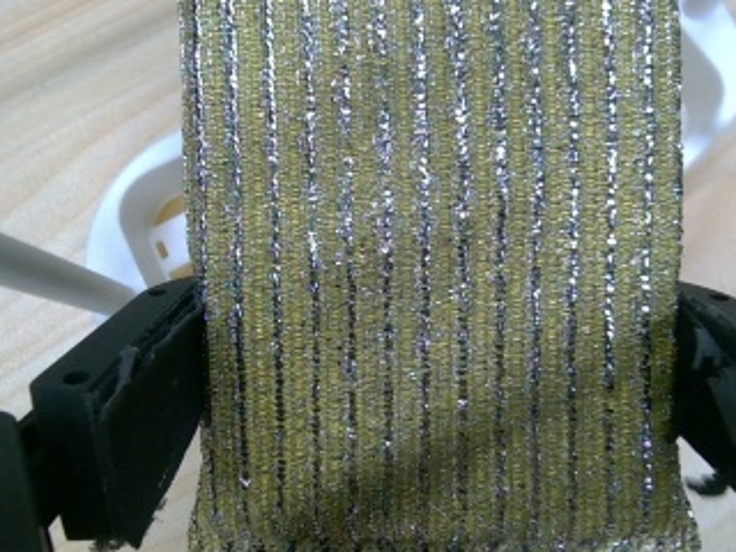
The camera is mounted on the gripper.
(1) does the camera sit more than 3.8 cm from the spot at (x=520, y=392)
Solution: Yes
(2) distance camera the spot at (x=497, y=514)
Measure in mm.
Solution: ~80 mm
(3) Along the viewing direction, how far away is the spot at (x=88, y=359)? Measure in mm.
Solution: ~65 mm
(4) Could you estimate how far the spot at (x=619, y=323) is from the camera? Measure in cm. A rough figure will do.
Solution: ~8 cm
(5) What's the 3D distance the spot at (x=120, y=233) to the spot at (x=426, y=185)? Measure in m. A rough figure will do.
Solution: ~0.08 m
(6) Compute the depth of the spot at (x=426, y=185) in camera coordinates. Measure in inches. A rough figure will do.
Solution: ~3 in
